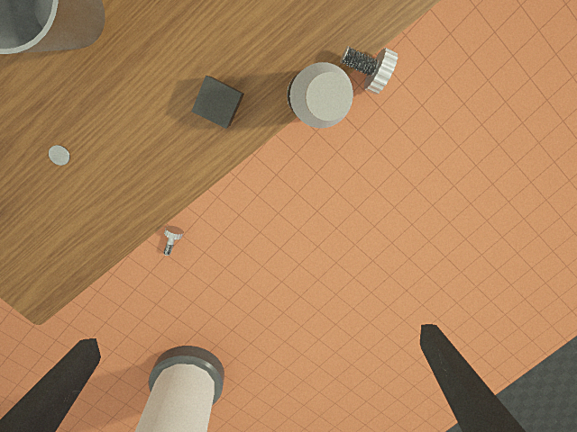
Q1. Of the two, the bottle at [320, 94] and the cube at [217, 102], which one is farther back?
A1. The cube.

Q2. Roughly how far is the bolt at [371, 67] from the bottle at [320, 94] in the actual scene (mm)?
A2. 113 mm.

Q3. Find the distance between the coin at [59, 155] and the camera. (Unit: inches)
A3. 13.8 in.

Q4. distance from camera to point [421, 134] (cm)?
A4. 36.1 cm.

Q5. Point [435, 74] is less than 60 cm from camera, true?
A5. Yes.

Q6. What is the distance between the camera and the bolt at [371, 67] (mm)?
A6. 313 mm.

